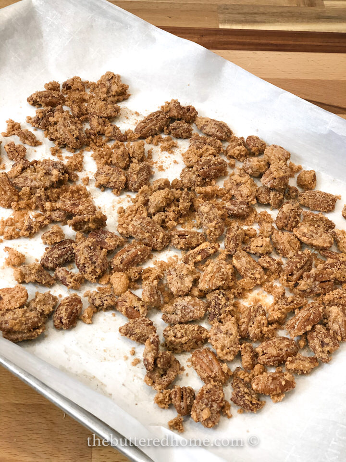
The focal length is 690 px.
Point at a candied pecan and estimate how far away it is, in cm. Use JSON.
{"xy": [184, 337], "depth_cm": 50.8}
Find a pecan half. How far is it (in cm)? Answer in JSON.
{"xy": [276, 351], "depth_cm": 50.5}
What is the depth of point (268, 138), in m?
0.642
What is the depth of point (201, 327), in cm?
51.7
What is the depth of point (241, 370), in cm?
50.4
